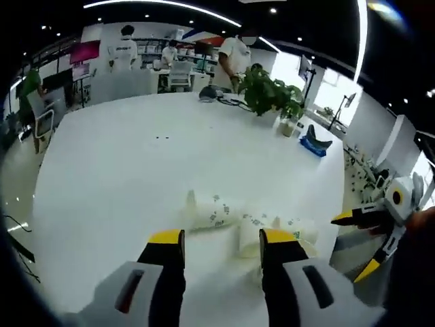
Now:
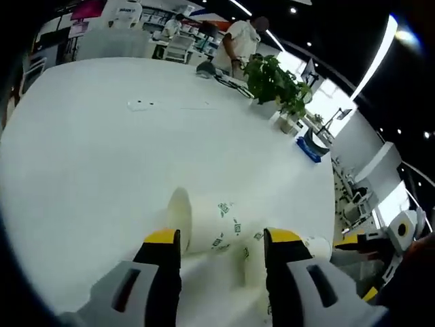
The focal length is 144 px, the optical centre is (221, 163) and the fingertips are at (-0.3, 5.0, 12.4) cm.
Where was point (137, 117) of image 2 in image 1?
[153, 148]
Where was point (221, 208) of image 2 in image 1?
[214, 198]
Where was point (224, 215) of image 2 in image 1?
[217, 201]
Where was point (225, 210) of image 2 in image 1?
[217, 198]
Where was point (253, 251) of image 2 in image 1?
[246, 230]
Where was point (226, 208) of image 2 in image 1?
[218, 197]
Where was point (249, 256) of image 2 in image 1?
[242, 233]
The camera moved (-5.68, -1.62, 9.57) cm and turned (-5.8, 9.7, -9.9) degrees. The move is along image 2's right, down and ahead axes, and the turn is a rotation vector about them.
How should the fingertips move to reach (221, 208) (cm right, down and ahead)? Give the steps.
Match in image 1: (214, 198)
Lens distortion: small
Without the rotation = (214, 198) rotated by (5.8, -9.7, 9.9) degrees = (185, 180)
Parallax in x = 185 - 221 = -36 px
Pixels from centre = 185 - 221 = -36 px
Depth = (focal length * move right - pixels from centre * move ahead) / parallax = (144 * (-5.68) - (-36) * 9.57) / (-36) = (-817.92 - (-344.52)) / (-36) = -473.4 / (-36) = 13.1 cm
Right of the camera: about 0.0 cm
Down from the camera: about 4.3 cm
Offset = (right, down, depth) - fingertips = (0.0, 4.3, 13.1) - (-0.3, 5.0, 12.4) = (0.3, -0.7, 0.7) cm
Between the fingers? maybe
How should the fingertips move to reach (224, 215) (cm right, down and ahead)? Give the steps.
Match in image 1: (217, 201)
Lens distortion: small
Without the rotation = (217, 201) rotated by (5.8, -9.7, 9.9) degrees = (187, 183)
Parallax in x = 187 - 224 = -37 px
Pixels from centre = 187 - 221 = -34 px
Depth = (focal length * move right - pixels from centre * move ahead) / parallax = (144 * (-5.68) - (-34) * 9.57) / (-37) = (-817.92 - (-325.38)) / (-37) = -492.54 / (-37) = 13.3 cm
Right of the camera: about 0.3 cm
Down from the camera: about 5.1 cm
Offset = (right, down, depth) - fingertips = (0.3, 5.1, 13.3) - (-0.3, 5.0, 12.4) = (0.6, 0.1, 0.9) cm
Between the fingers? maybe
